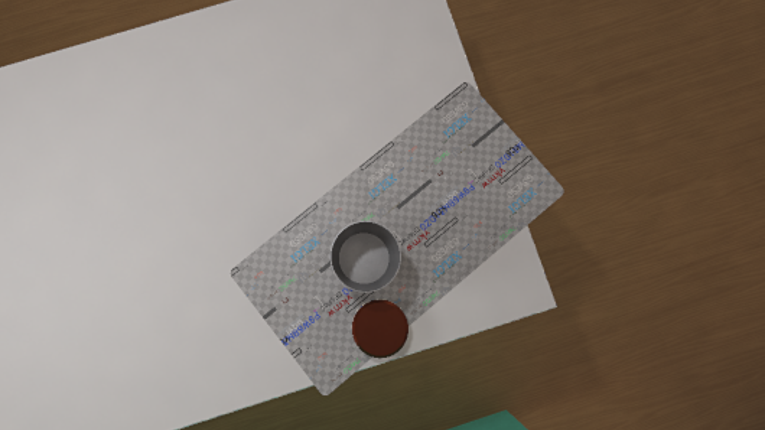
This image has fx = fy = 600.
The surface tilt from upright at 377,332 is 90°.
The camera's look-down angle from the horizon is 84°.
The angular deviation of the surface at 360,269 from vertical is 90°.
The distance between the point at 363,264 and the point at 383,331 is 4 in.
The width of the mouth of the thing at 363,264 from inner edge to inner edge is 4 in.
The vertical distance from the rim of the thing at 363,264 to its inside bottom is 5 in.
